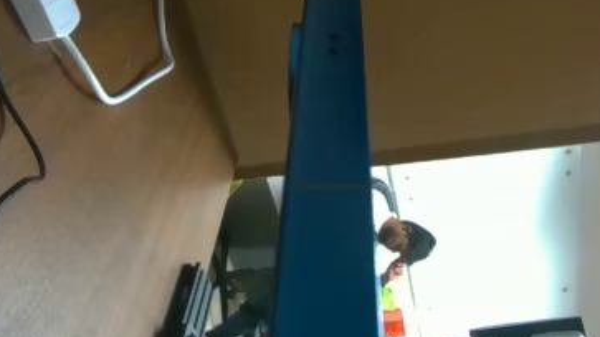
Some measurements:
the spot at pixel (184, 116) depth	0.80 meters
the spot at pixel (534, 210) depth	3.03 meters
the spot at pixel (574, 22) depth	0.81 meters
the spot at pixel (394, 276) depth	2.95 meters
